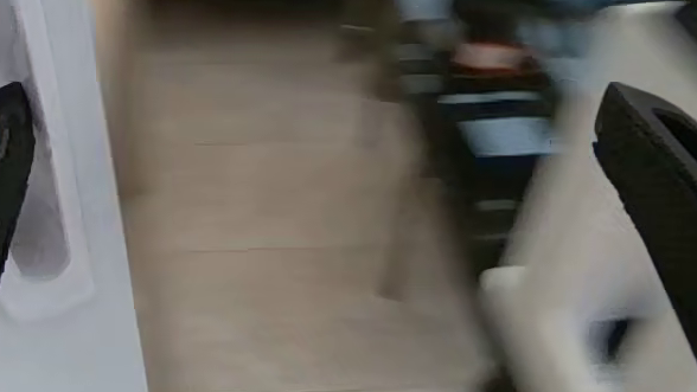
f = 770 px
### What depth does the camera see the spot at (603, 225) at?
0.4 metres.

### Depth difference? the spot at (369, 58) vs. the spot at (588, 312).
1.8 metres, approximately.

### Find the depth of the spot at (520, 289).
It's 0.5 metres away.

